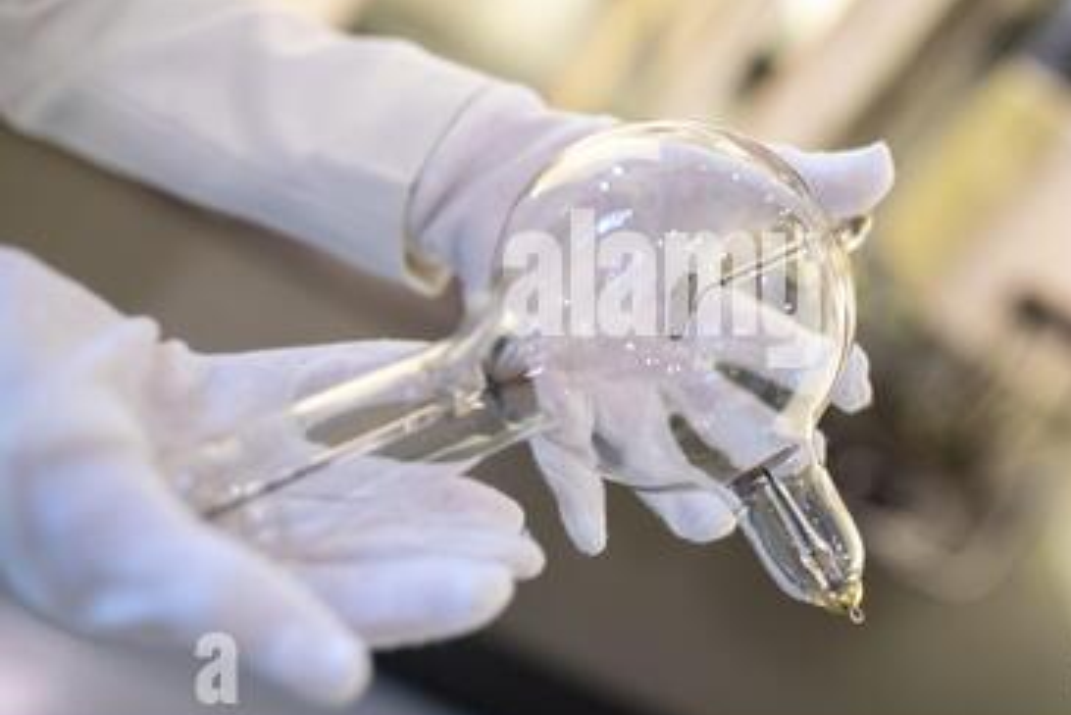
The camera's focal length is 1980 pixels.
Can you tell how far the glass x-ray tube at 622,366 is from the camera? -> 51cm
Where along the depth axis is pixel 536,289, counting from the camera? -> 51cm
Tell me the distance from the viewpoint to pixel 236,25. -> 66cm
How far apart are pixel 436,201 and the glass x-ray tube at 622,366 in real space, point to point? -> 16cm
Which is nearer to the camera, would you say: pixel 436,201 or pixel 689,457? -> pixel 689,457
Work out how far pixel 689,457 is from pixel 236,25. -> 24cm
